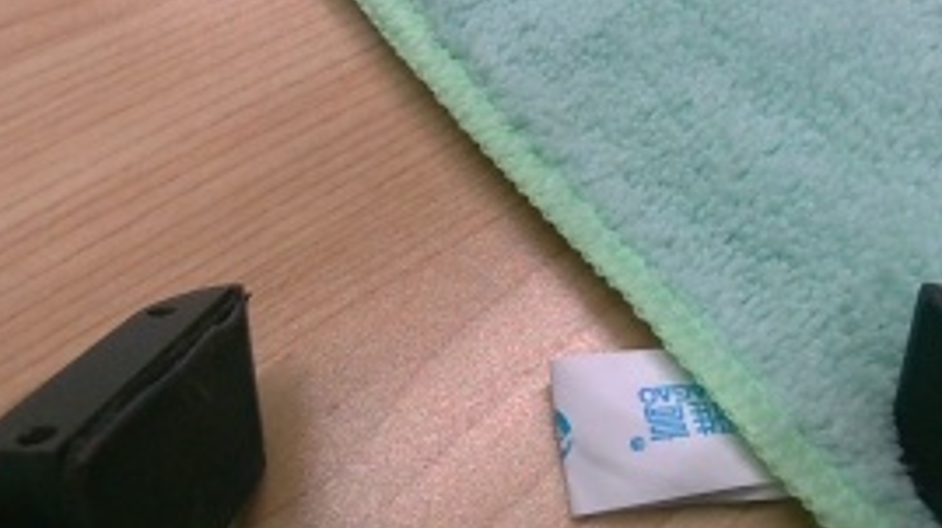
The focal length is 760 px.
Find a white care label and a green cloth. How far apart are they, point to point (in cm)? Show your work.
White care label: pixel (656, 449), depth ≈ 9.9 cm
Green cloth: pixel (814, 113), depth ≈ 11.3 cm
Offset in the image plane ≈ 5.5 cm
Depth offset = 11.3 - 9.9 = 1.4 cm
Total distance = sqrt(offset in the image plane^2 + depth offset^2) = sqrt(5.5^2 + 1.4^2) = 5.7 cm
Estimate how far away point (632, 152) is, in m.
0.109
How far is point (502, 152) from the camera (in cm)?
11.6
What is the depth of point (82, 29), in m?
0.127
